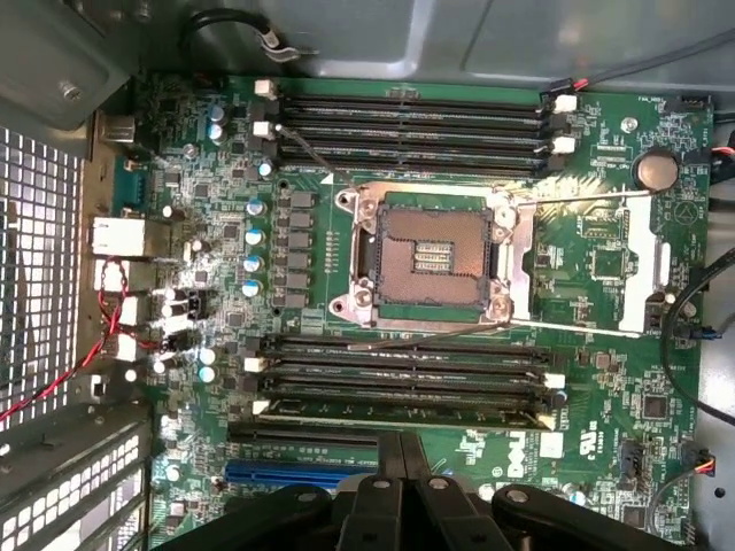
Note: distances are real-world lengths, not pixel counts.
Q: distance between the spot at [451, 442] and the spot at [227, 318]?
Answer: The distance is about 5.3 inches.
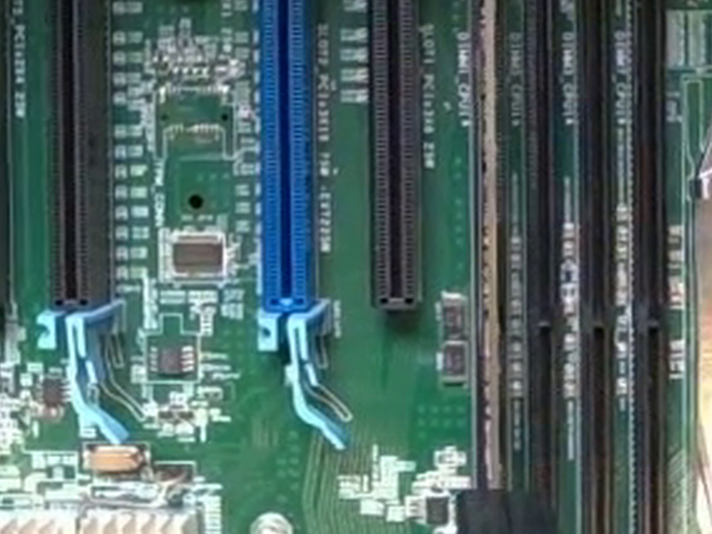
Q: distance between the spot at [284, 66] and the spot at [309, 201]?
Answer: The distance is about 1.0 inches.
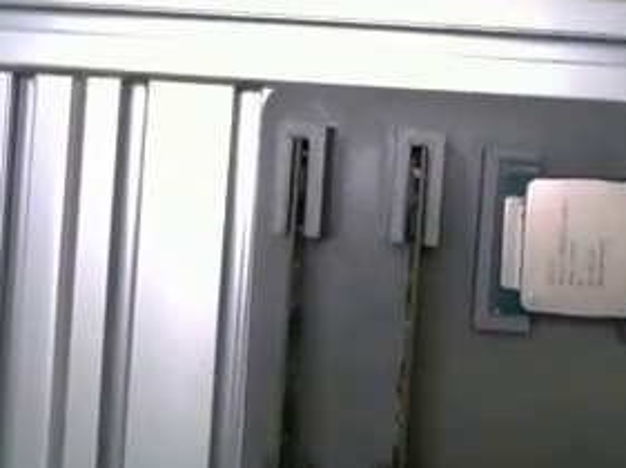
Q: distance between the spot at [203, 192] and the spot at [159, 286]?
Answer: The distance is about 1.4 inches.
